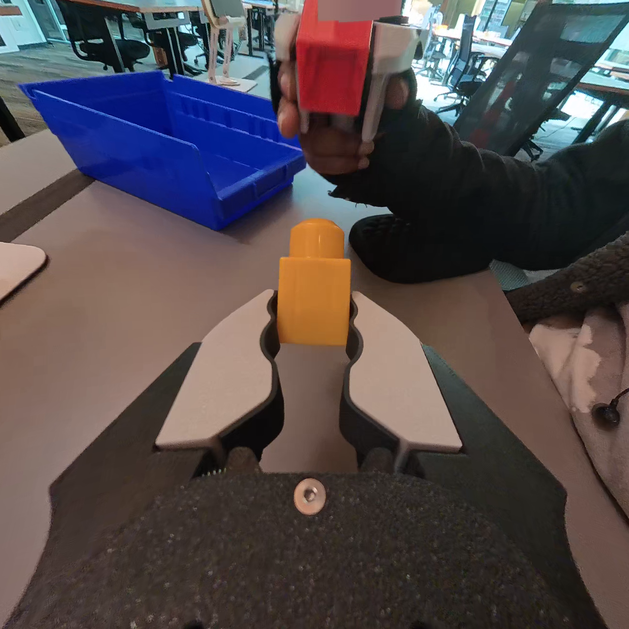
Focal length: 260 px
### Pick the farther one: the blue bin near (x=163, y=146) or the yellow block near (x=314, y=299).
The blue bin

### What distance separates the grey table near (x=136, y=306) from the camera (centimetres)?
About 25.0 centimeters

### Camera distance of the point at (x=573, y=385) (centimetres)?
About 22.0 centimeters

### In this picture, how far from the camera is the point at (x=45, y=478) (centimetres)?
About 15.9 centimeters

### What distance separates the grey table near (x=136, y=306) from the point at (x=183, y=281) (centimetres)?
About 5.0 centimeters

### Depth of the point at (x=313, y=178) from the viewer (centimetres)?
About 47.4 centimeters

### the depth at the point at (x=183, y=281) (centimetres)?
About 27.7 centimeters

### What's the distance to the point at (x=245, y=181) from the camera position (centimetres)?
About 32.4 centimeters

